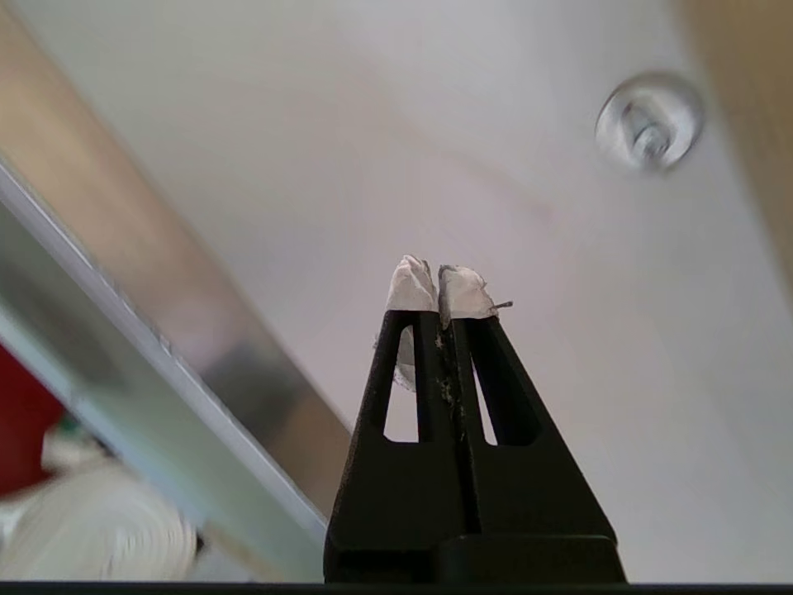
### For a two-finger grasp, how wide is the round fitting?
57 millimeters

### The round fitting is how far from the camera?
312 millimeters

